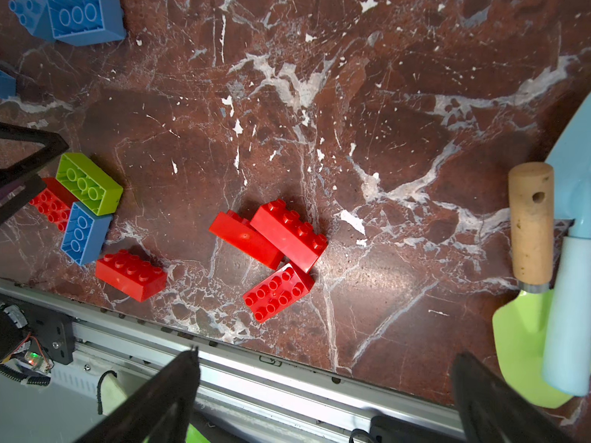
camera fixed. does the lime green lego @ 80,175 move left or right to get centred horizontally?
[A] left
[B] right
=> B
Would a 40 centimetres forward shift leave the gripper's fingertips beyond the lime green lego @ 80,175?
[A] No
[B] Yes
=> B
